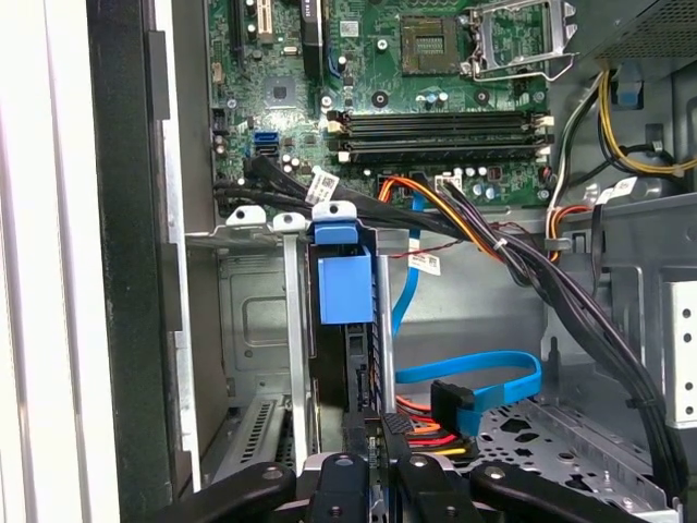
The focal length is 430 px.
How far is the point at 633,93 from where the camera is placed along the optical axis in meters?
0.332

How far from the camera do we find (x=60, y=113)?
1.036 ft

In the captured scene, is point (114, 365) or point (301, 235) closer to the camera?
point (114, 365)

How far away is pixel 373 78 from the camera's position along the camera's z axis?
311mm

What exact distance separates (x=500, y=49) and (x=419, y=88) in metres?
0.067

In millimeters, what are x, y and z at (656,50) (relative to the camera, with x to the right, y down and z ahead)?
(205, -144, 283)

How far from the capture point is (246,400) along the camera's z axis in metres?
0.318

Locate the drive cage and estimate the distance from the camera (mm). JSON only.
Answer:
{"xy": [293, 359], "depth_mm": 173}

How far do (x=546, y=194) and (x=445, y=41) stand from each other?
5.25 inches

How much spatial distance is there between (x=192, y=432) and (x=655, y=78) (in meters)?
0.397

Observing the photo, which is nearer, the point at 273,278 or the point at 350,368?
the point at 350,368

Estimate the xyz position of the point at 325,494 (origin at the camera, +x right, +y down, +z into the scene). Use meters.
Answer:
(-0.005, 0.051, 0.097)

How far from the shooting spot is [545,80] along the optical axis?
317 mm

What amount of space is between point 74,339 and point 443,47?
0.348 m

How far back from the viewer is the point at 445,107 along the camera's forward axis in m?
0.314

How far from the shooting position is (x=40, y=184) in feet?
1.036

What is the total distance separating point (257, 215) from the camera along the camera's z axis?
0.167 metres
